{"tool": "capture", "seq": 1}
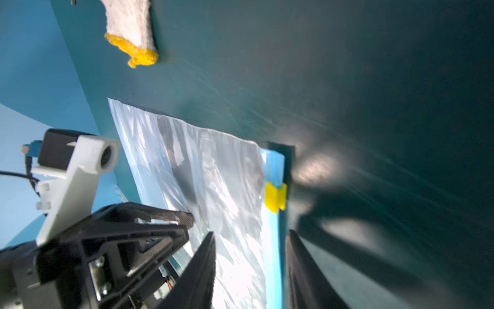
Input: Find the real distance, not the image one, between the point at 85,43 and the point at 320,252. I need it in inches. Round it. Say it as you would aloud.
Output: Fifteen inches
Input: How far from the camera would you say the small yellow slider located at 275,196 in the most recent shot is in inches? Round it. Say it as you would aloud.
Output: Four inches
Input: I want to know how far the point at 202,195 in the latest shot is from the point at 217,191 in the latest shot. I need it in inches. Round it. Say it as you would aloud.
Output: One inch
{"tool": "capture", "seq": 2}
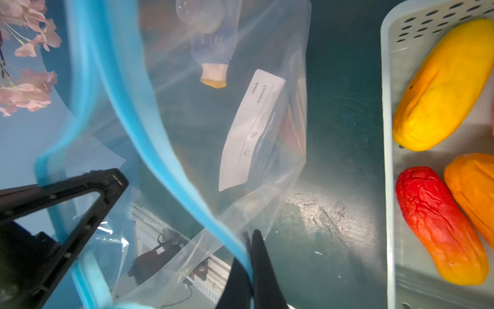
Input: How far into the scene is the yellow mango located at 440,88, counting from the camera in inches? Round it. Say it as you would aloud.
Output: Six inches
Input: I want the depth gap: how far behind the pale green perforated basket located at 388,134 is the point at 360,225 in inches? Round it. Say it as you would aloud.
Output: Four inches
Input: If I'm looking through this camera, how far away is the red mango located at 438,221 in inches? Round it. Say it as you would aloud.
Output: Seven inches
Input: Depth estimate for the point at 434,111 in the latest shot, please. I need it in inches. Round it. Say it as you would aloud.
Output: Seven inches
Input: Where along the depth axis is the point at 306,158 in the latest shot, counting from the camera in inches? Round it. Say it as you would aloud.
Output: Twelve inches
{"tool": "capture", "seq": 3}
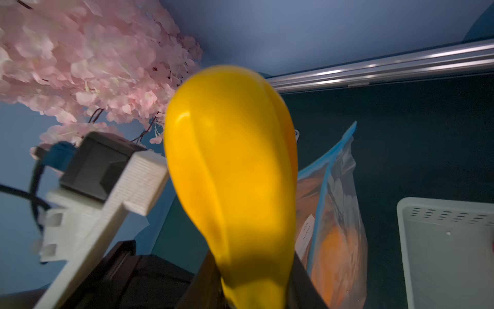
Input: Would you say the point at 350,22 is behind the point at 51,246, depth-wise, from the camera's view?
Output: Yes
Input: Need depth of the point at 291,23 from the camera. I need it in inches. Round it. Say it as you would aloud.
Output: Fifteen inches
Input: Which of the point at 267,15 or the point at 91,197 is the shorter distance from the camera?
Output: The point at 91,197
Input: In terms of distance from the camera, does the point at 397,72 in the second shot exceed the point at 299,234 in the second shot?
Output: No
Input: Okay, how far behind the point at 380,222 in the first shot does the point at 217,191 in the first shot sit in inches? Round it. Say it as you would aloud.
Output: Three inches
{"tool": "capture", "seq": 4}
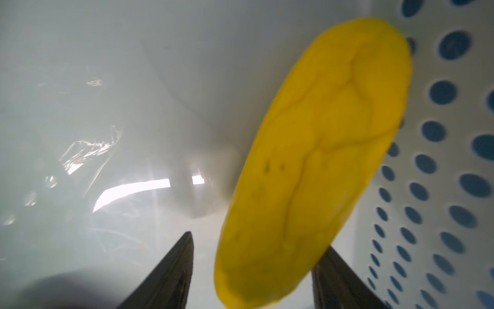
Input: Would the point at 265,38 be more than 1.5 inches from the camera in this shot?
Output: Yes
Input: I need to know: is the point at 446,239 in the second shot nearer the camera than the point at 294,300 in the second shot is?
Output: Yes
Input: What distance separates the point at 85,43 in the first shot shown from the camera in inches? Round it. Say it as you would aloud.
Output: Ten inches
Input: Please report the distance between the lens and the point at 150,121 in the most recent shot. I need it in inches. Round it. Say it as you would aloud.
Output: Three inches
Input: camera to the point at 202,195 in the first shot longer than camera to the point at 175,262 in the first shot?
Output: No
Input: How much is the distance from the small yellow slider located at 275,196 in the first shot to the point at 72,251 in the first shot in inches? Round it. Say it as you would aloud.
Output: Six inches
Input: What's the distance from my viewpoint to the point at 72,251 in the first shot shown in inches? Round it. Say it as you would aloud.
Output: Five inches
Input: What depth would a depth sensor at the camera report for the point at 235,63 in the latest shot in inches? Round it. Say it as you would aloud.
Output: Three inches
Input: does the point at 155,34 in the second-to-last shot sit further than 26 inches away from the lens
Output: No
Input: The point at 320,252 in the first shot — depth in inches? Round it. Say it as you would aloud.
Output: Four inches
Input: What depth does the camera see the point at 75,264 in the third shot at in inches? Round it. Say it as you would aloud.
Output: Three inches
